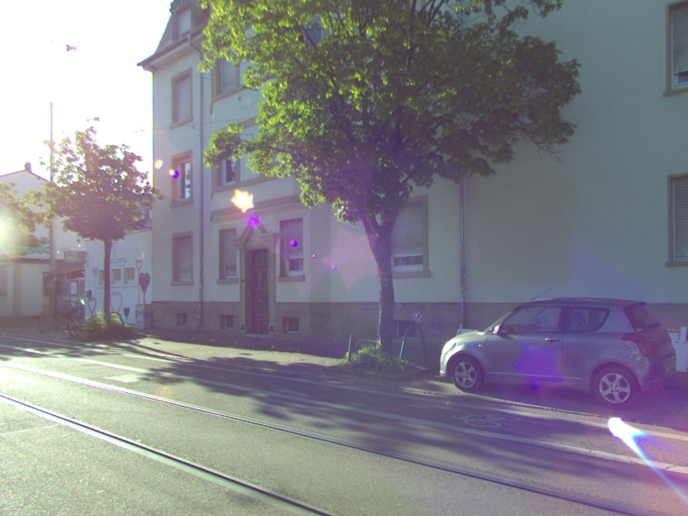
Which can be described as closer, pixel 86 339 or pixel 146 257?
pixel 86 339

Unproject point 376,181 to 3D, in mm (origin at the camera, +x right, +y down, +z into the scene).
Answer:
(613, -1367, 10484)

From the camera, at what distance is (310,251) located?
16.9 meters

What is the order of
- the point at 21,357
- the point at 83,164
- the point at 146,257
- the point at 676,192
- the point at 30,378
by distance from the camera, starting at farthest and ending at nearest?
the point at 146,257, the point at 83,164, the point at 21,357, the point at 30,378, the point at 676,192

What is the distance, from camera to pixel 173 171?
77.2 ft

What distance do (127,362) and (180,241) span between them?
8.81 meters

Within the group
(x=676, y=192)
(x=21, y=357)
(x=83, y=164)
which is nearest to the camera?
(x=676, y=192)

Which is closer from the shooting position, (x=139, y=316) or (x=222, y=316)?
(x=222, y=316)

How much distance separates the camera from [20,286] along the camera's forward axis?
36303 mm

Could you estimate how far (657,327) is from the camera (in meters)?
7.66

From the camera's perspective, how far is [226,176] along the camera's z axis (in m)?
20.2

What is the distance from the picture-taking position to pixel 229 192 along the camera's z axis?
19.5 m

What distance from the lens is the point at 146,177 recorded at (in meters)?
22.0

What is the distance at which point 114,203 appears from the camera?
20.9m

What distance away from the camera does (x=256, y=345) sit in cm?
1757

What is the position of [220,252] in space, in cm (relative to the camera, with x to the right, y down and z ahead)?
(-441, -20, 2042)

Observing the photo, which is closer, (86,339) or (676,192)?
(676,192)

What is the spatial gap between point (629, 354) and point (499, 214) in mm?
6056

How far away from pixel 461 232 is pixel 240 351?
753 centimetres

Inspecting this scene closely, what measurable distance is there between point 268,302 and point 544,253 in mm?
9671

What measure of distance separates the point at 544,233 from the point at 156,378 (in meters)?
8.65

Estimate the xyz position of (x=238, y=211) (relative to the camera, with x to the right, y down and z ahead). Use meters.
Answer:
(-3.49, -1.50, 18.92)

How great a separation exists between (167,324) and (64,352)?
584 cm
